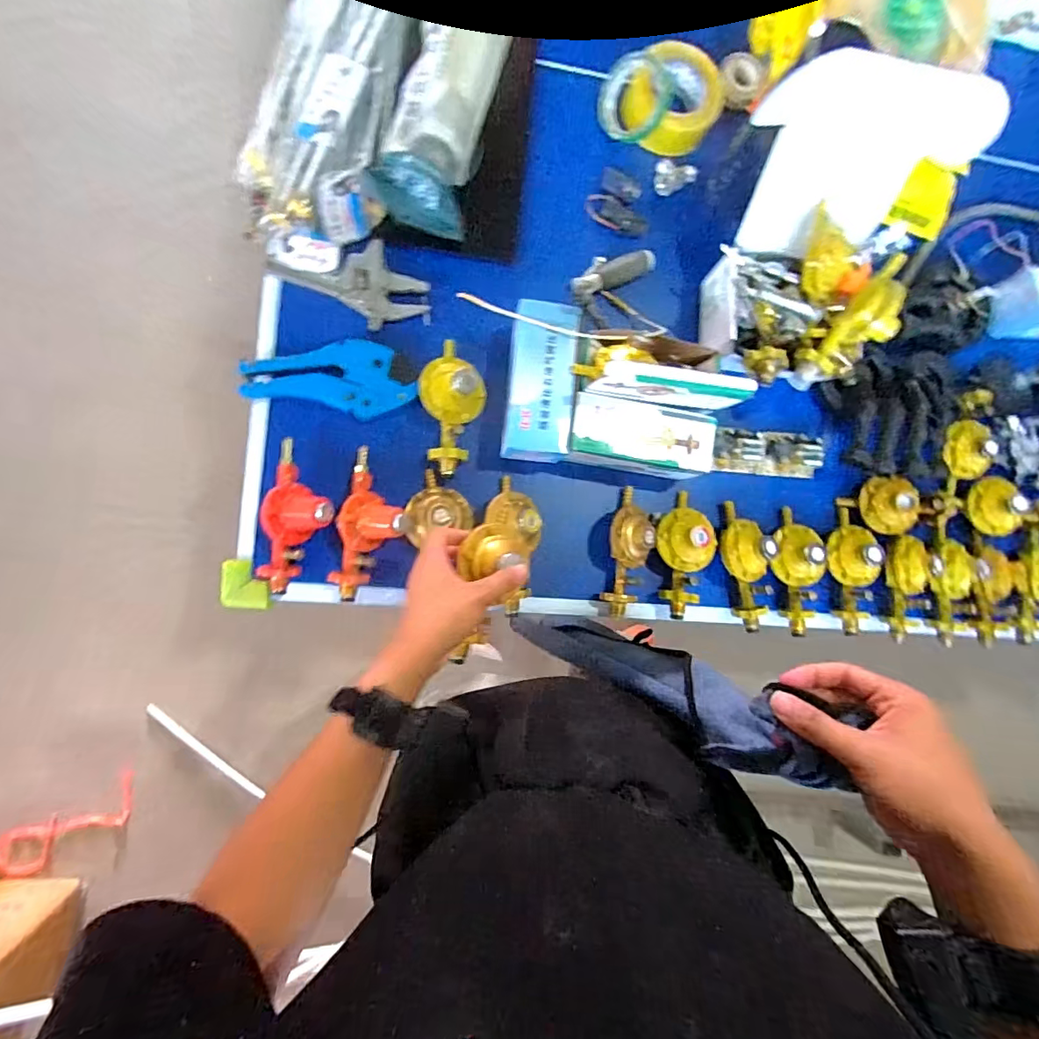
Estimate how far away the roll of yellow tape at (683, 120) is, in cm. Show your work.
Edges: (672, 40), (672, 158)
Actual span across the view: about 16.2 cm
Span in pixels = 158 - 40 = 118 px
Focal length: about 510 px
Depth = focal length * actual span / span in pixels = 510 * 16.2 / 118 = 70.0 cm
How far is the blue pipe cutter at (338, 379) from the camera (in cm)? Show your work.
Edges: (241, 383), (416, 384)
Actual span across the view: about 21.7 cm
Span in pixels = sqrt((416 - 241)^2 + (384 - 383)^2) = 175 px
Depth = focal length * actual span / span in pixels = 510 * 21.7 / 175 = 63.2 cm
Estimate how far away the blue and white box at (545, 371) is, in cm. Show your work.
Edges: (550, 302), (534, 462)
Actual span across the view: about 20.0 cm
Span in pixels = sqrt((550 - 534)^2 + (462 - 302)^2) = 161 px
Depth = focal length * actual span / span in pixels = 510 * 20.0 / 161 = 63.4 cm
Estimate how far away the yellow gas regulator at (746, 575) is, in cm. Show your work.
Edges: (731, 501), (750, 632)
Actual span across the view: about 17.6 cm
Span in pixels = sqrt((750 - 731)^2 + (632 - 501)^2) = 132 px
Depth = focal length * actual span / span in pixels = 510 * 17.6 / 132 = 68.0 cm
